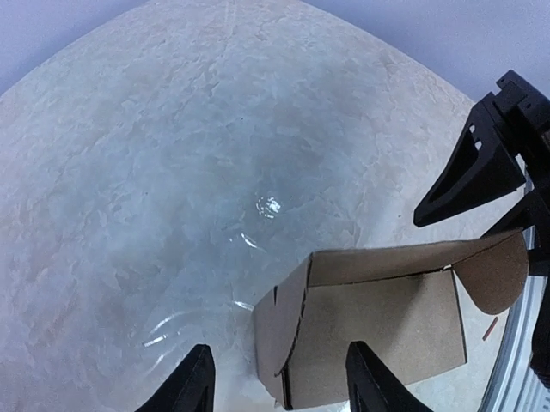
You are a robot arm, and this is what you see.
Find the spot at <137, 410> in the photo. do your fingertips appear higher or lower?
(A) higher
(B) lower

A

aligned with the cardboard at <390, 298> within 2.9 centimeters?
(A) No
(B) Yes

A

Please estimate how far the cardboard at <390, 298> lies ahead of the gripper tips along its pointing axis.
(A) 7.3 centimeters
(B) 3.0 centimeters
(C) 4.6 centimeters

C

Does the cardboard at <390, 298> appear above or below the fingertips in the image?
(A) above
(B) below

A

